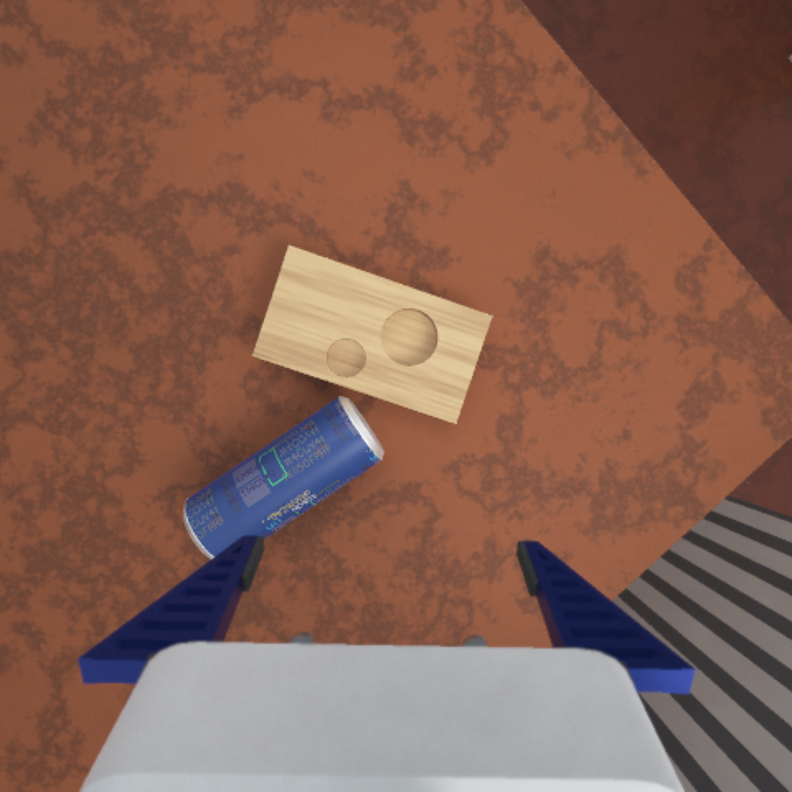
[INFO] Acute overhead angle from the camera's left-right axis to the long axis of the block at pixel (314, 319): 19 degrees
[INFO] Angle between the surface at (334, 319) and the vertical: 90 degrees
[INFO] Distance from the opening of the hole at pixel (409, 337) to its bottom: 1.3 cm
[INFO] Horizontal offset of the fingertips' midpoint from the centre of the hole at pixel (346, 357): 6.7 cm
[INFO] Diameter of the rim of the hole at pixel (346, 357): 2.7 cm
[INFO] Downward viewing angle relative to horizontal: 87 degrees
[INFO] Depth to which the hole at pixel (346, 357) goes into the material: 0.7 cm
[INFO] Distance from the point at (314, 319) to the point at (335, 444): 8.8 cm
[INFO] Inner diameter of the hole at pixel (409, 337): 4.0 cm
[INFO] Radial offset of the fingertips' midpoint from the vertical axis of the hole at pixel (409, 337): 7.9 cm
